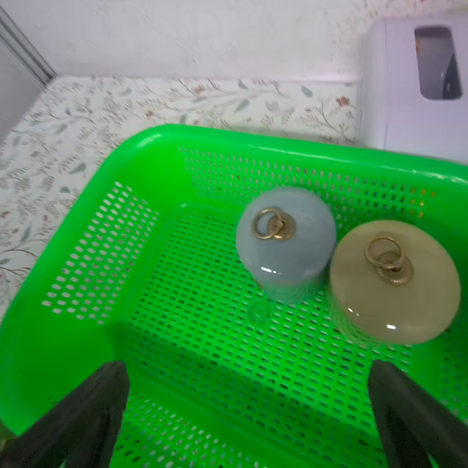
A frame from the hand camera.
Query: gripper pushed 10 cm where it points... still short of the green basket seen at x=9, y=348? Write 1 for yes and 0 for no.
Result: 0
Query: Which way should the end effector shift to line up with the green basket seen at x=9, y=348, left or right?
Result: left
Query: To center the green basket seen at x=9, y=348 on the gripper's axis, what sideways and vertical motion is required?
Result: left 19.2 cm and down 8.6 cm
